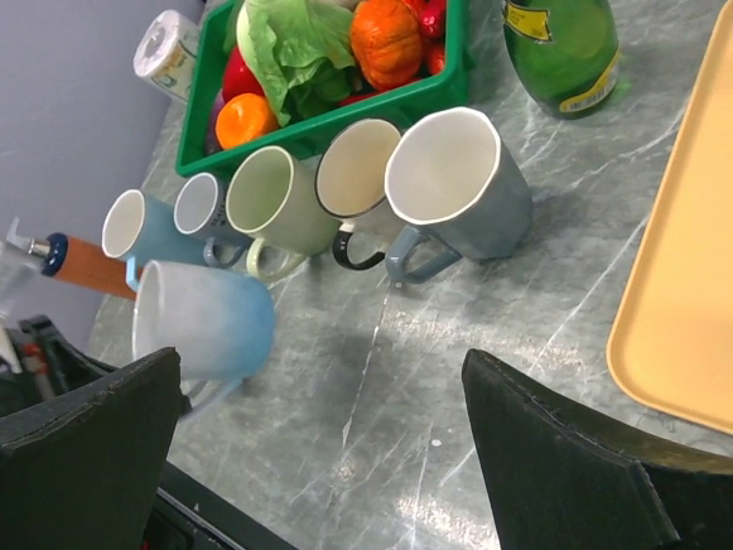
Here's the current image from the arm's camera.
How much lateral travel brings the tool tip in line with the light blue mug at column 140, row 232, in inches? Left 8.3 in
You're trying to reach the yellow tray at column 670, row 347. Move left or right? Right
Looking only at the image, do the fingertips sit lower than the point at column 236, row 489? No
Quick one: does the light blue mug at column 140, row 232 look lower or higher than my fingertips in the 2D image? Higher
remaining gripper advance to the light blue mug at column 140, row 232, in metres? 0.313 m
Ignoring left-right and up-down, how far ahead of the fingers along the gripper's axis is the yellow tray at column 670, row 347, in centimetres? 10.0 cm
